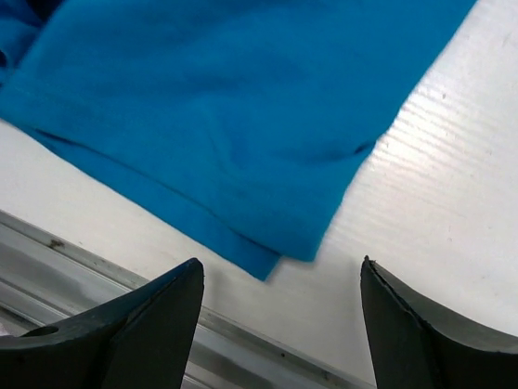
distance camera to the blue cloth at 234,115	157 millimetres
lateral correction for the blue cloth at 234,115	left
